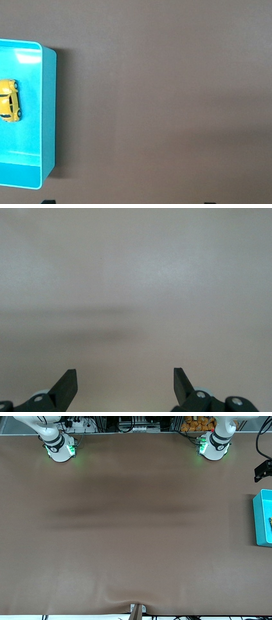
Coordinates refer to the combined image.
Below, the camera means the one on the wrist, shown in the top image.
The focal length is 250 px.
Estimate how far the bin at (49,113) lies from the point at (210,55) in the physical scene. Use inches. Roughly 16 inches.
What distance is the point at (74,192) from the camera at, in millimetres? Roughly 659 millimetres.
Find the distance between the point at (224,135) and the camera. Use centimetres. Roughly 61 centimetres.
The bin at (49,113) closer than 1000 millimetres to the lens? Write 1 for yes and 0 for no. 1
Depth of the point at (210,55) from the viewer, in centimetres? Roughly 59 centimetres.
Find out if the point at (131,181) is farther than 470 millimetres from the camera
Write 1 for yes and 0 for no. 1
